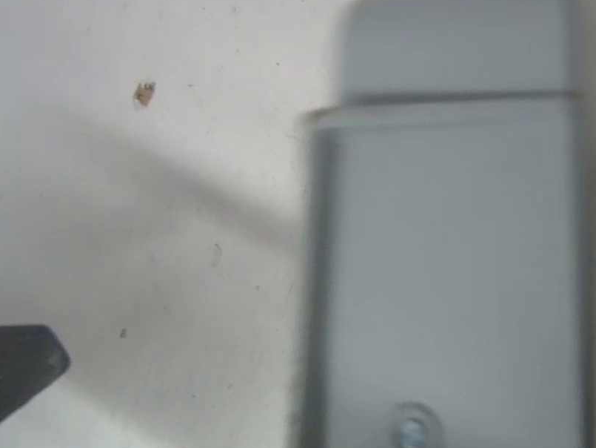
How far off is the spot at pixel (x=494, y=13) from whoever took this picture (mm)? 75 mm.
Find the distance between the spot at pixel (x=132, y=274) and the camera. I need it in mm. 213 mm.
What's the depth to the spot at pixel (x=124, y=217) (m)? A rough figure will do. 0.22 m.
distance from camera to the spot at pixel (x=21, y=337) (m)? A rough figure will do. 0.15 m.
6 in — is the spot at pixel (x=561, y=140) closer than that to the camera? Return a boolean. True
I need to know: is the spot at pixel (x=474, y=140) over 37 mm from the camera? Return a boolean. True
